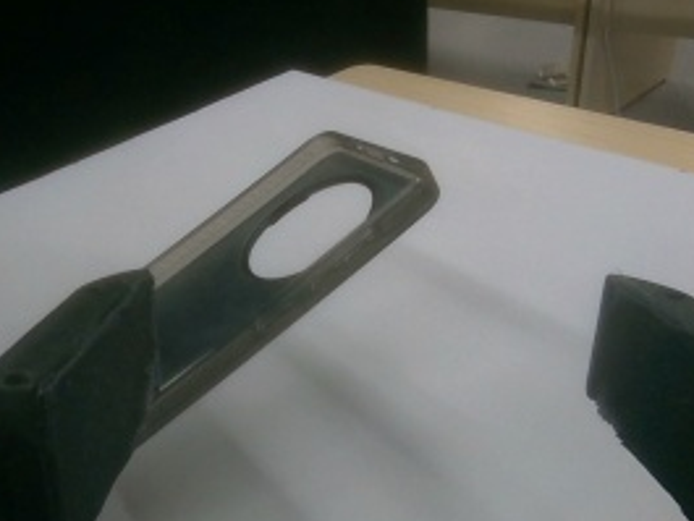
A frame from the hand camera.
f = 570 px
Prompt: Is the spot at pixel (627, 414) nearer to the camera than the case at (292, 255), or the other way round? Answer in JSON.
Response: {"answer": "spot at pixel (627, 414)"}

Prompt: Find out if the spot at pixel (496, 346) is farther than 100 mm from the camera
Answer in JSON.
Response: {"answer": true}

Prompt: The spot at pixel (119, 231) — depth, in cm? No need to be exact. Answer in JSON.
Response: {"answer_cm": 38}

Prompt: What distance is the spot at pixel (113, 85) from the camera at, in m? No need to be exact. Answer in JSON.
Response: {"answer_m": 0.97}

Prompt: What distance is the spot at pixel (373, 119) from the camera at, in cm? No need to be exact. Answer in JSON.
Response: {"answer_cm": 48}

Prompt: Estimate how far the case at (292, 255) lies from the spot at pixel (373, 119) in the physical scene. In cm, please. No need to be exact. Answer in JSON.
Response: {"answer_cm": 19}

